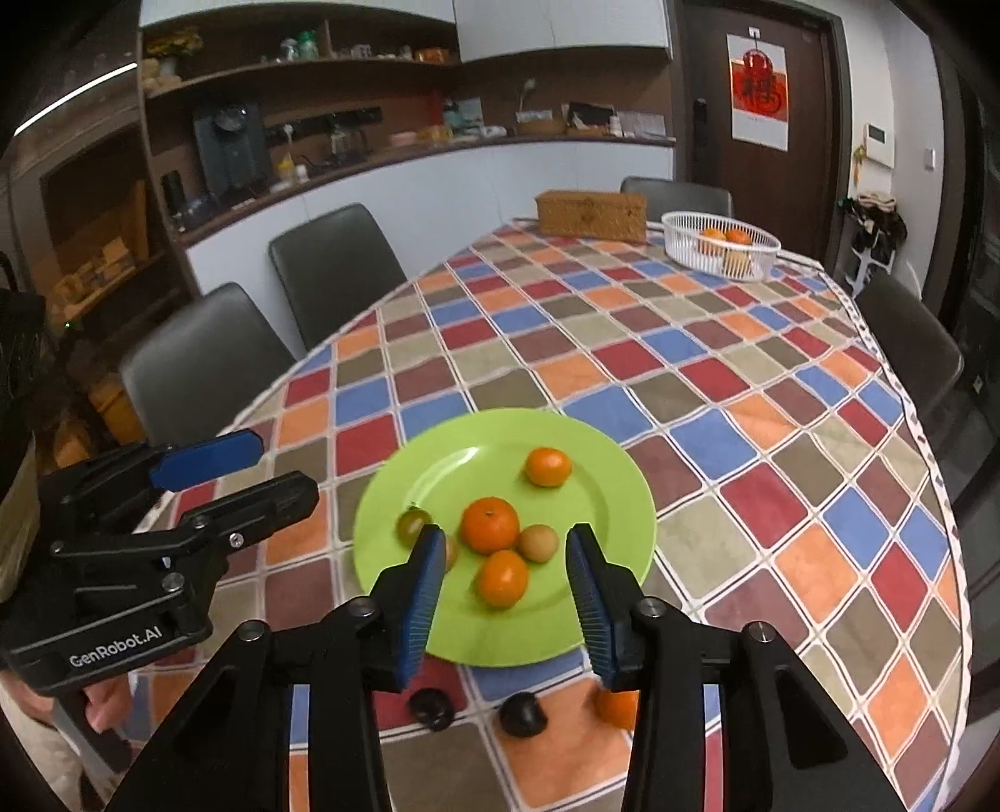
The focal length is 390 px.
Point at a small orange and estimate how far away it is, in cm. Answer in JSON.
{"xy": [547, 466], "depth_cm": 28.6}
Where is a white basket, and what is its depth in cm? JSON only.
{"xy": [748, 263], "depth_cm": 57.1}
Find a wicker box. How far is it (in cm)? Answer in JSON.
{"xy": [605, 215], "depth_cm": 74.2}
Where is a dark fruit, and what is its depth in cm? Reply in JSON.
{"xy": [522, 717], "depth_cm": 16.6}
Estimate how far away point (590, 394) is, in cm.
38.6
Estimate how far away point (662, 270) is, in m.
0.632
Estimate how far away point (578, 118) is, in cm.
144.8
